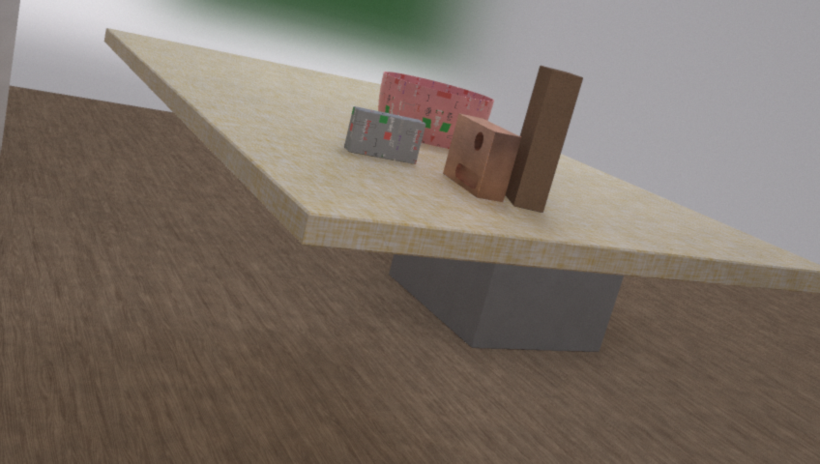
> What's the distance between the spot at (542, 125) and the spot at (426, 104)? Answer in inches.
13.0
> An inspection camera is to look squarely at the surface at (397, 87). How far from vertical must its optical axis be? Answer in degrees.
89
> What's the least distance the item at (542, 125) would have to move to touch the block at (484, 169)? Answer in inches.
0.4
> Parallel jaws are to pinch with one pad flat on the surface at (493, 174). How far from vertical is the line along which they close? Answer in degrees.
90
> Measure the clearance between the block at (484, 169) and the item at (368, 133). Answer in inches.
1.5
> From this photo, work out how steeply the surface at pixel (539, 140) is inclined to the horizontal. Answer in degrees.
90
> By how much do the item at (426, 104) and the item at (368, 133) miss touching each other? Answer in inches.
6.6
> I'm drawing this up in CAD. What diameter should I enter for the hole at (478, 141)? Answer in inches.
0.9
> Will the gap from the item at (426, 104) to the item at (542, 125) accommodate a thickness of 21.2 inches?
Nope.
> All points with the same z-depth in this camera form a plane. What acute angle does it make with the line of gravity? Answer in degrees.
14
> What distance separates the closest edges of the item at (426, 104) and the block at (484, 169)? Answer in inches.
7.8
